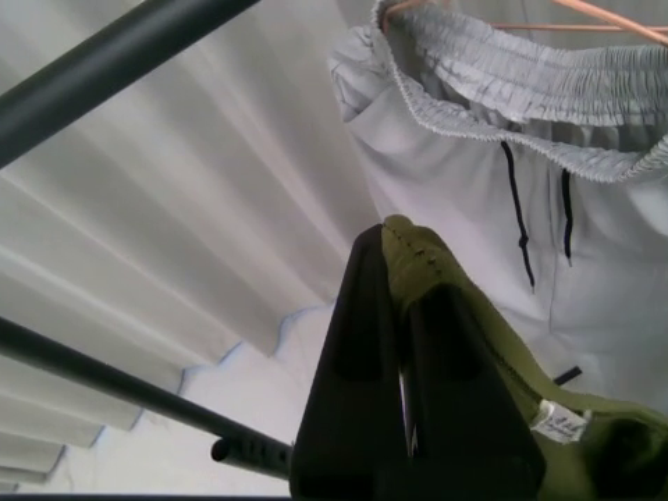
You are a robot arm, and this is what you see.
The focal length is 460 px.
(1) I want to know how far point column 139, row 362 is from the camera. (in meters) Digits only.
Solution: 1.397
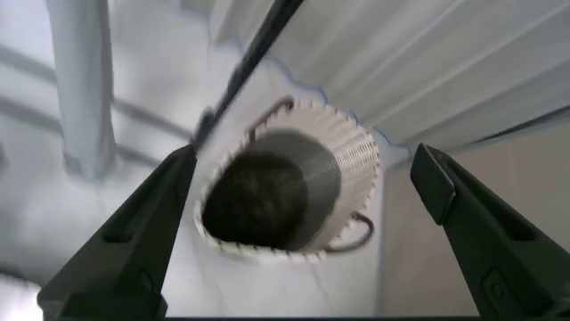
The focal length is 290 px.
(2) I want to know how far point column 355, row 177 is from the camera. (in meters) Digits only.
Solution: 0.857
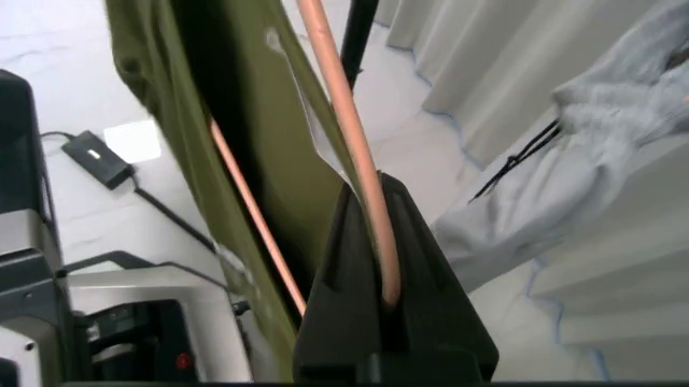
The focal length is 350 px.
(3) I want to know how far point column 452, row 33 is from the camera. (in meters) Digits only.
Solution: 1.331
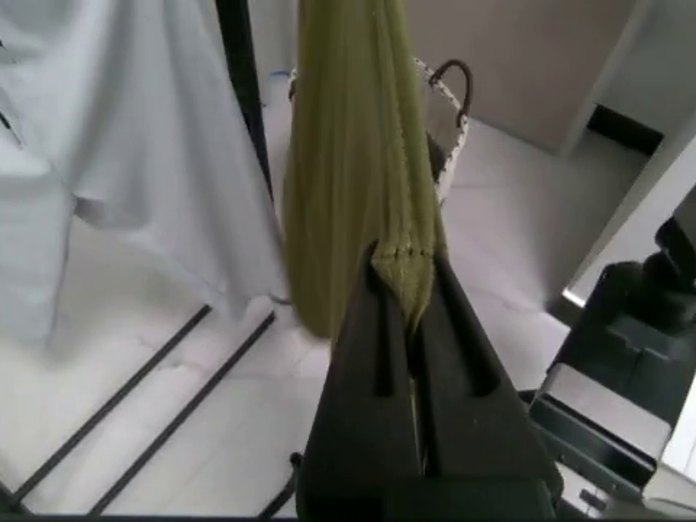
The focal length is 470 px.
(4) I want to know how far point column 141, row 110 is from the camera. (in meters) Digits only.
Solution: 0.456
